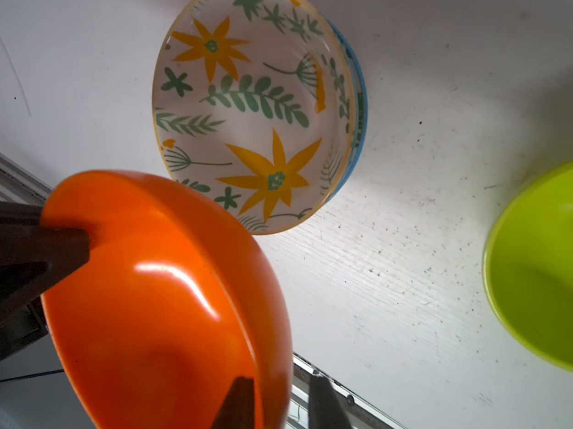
Q: What's the distance to the yellow-floral bowl seen at column 252, row 102 from the camera position, in m? Roughly is fine.
A: Close to 0.20 m.
Q: From where the camera is, is the point at column 120, row 383 the more distant one compared to the point at column 368, row 332? True or false?
A: false
Q: how far is the yellow-floral bowl seen at column 252, row 102 from the point at column 295, row 26 in real life
Answer in m. Roughly is fine.
A: About 0.05 m apart.
